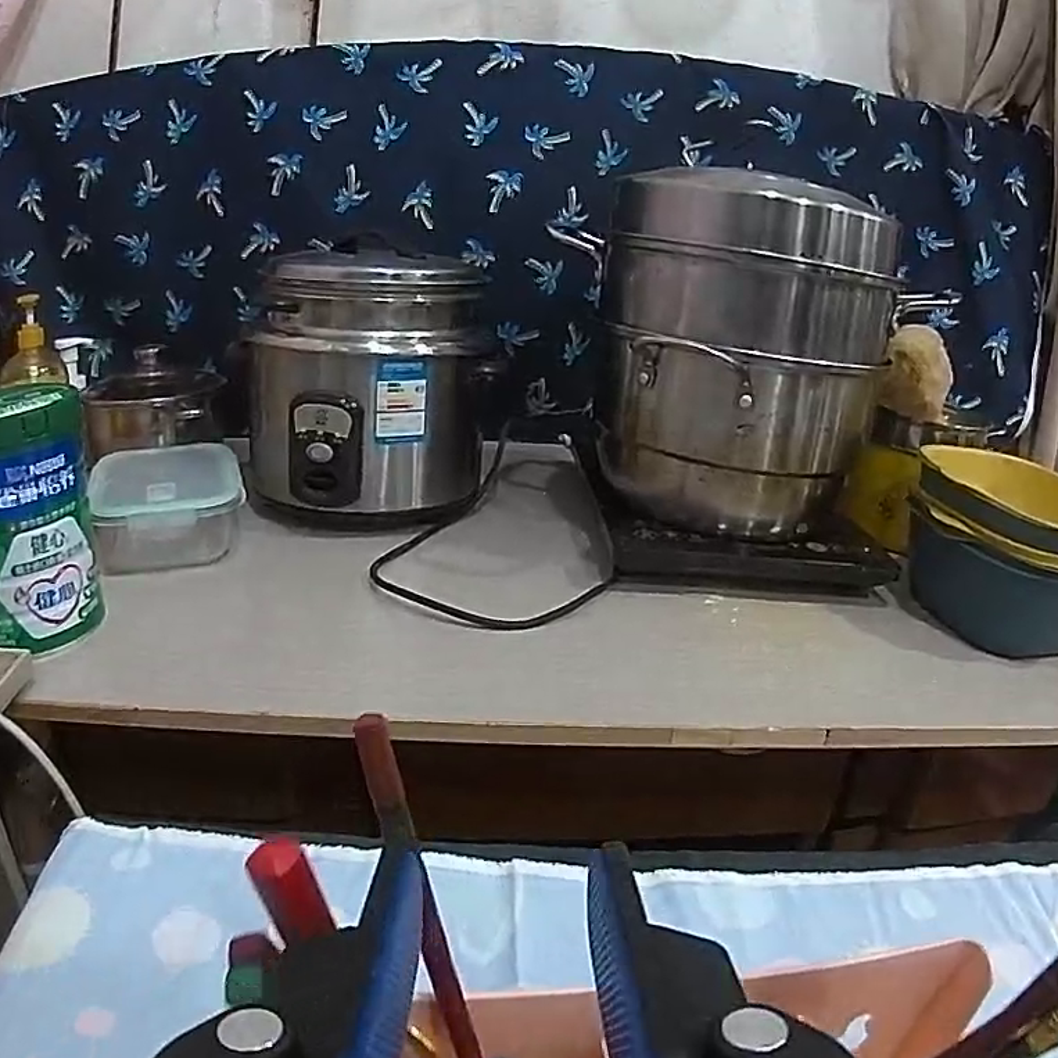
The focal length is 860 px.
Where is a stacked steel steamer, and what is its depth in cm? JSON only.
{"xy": [750, 355], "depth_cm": 65.1}
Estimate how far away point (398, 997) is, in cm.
9.4
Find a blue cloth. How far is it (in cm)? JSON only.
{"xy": [168, 967], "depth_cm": 36.1}
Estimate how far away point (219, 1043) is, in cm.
7.5
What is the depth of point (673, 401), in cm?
70.2
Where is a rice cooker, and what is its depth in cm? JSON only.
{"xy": [359, 395], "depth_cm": 74.1}
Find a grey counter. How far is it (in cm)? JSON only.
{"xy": [638, 659], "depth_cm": 63.4}
